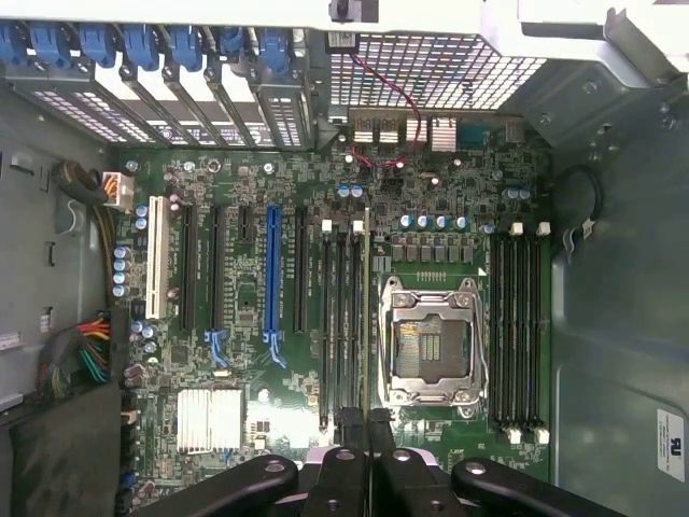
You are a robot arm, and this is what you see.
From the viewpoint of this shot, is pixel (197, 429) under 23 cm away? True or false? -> False
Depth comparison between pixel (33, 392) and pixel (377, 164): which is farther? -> Pixel (377, 164)
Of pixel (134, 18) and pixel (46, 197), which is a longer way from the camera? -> Pixel (46, 197)
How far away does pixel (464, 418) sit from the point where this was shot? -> About 31 cm
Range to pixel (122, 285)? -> About 30 cm
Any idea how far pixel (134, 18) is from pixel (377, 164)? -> About 19 cm
